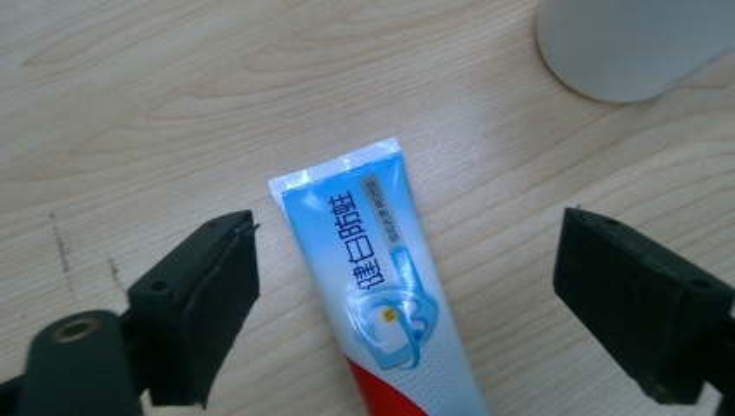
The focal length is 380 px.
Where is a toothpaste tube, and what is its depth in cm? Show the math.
Position in the image: (345, 203)
Edge pixels: (328, 312), (435, 277)
Apparent size = sqrt((435 - 328)^2 + (312 - 277)^2) = 113 px
True size: about 4.4 cm
Depth = focal length * true size / apparent size = 380 * 4.4 / 113 = 14.8 cm
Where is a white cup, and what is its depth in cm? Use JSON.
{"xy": [623, 47], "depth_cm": 13.4}
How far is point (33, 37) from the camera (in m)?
0.193
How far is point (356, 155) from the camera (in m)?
0.165
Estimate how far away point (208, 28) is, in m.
0.189
